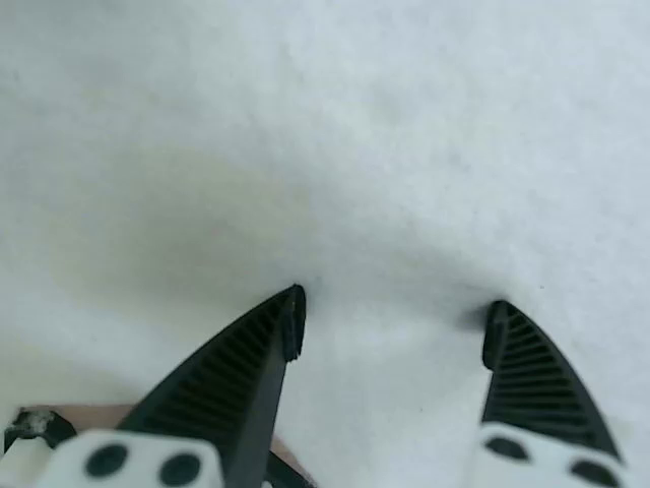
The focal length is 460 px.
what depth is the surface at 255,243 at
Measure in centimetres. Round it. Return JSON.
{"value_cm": 12}
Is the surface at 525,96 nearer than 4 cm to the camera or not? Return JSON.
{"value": false}
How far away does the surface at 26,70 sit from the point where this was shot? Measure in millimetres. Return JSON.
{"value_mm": 103}
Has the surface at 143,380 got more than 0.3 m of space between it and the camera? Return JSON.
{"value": false}
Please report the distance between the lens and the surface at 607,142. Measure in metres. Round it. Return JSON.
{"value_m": 0.10}
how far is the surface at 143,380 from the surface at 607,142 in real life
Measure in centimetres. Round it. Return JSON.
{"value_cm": 14}
